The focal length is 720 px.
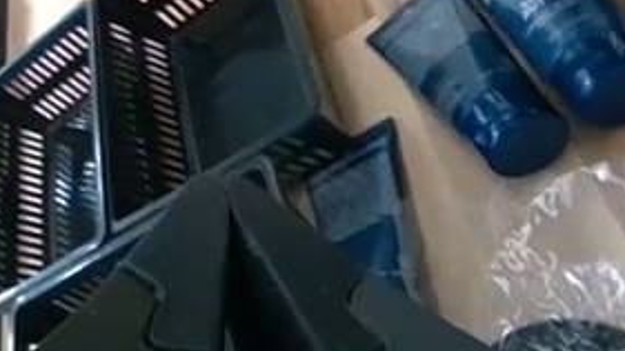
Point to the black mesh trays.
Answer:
(154, 94)

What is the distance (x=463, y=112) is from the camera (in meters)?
0.275

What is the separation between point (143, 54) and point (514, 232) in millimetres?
217

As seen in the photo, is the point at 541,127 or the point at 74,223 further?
the point at 74,223

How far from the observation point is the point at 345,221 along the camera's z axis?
301 mm

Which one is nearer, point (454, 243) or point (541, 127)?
point (541, 127)

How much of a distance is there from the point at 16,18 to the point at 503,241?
16.82 inches

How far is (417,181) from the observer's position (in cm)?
30.9

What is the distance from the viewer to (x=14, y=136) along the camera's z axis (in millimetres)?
435

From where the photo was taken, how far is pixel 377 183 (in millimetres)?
304

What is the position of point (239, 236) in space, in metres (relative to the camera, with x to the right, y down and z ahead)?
(-0.009, 0.007, 0.087)

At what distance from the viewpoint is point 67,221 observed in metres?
0.427

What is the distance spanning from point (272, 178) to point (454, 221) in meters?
0.072

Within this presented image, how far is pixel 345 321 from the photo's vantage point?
0.067 meters

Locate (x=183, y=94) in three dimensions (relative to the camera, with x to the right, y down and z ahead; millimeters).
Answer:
(-72, -45, 397)

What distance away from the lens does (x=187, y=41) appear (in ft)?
1.340

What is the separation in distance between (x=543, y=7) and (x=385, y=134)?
7.8cm

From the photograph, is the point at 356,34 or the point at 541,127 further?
the point at 356,34
